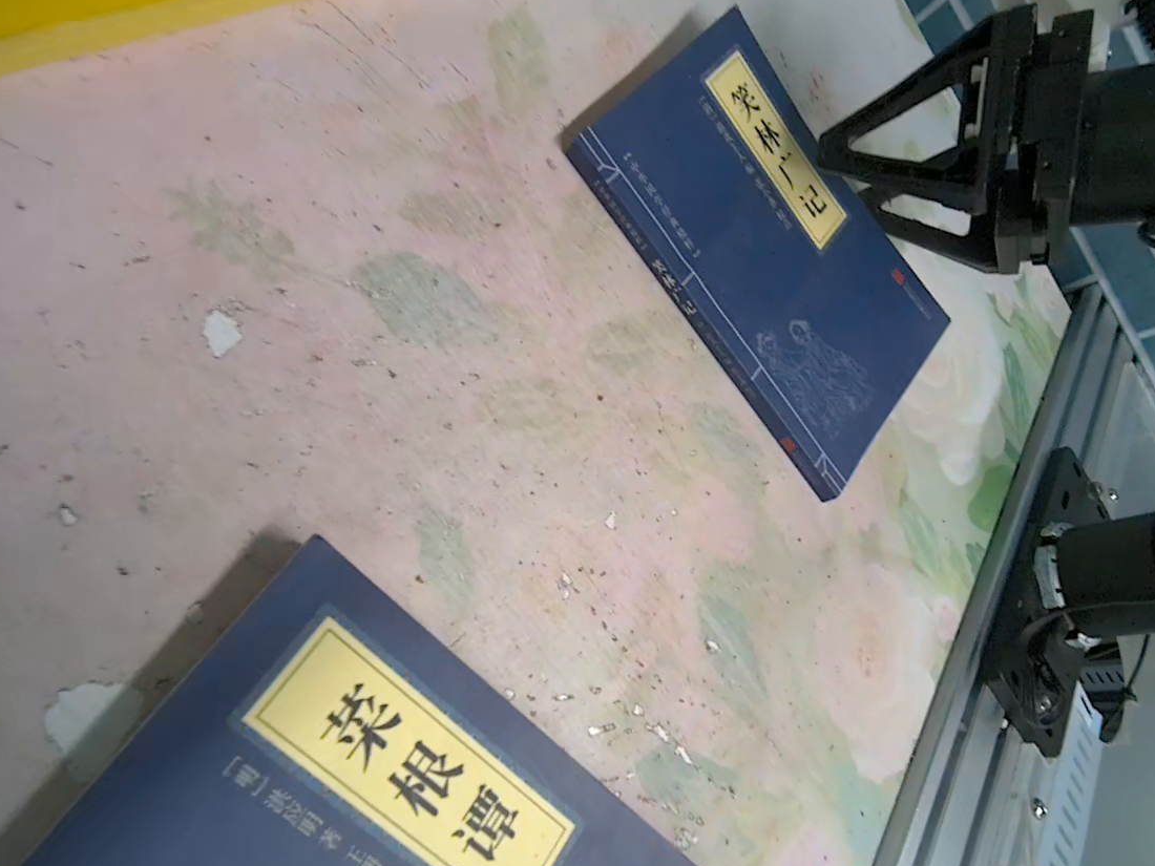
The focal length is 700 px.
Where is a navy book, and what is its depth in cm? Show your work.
Position in the image: (802, 298)
Edges: (649, 78), (892, 410)
Span in pixels = sqrt((892 - 649)**2 + (410 - 78)**2) = 411 px
Physical span ~ 18.6 cm
Depth = focal length * physical span / span in pixels = 700 * 18.6 / 411 = 31.7 cm
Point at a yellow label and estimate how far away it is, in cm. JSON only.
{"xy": [340, 709], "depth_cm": 18.2}
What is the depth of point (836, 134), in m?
0.321
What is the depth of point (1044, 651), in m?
0.386
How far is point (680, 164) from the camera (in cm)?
30.8
